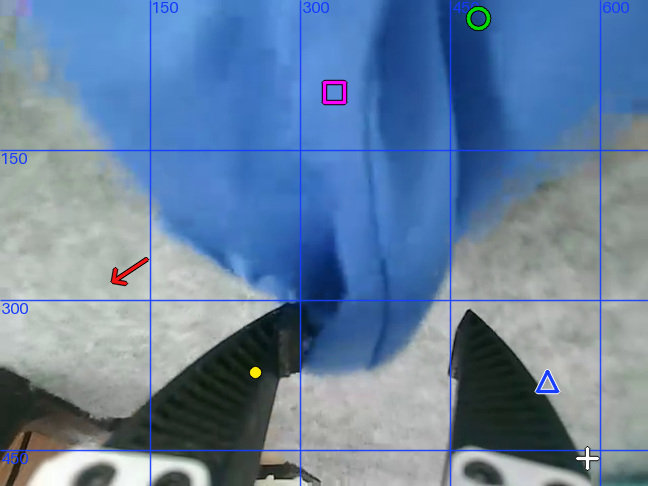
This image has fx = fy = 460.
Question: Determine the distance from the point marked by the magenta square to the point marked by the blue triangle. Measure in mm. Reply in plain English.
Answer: It's about 134 millimetres.

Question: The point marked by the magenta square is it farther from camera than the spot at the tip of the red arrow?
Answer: No

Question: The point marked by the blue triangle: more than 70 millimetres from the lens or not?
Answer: Yes

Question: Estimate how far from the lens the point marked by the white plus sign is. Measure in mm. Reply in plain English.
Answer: About 202 millimetres from the camera.

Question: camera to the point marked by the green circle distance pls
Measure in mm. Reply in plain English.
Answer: 102 millimetres.

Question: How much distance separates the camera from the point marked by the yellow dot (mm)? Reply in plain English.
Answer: Maybe 103 millimetres.

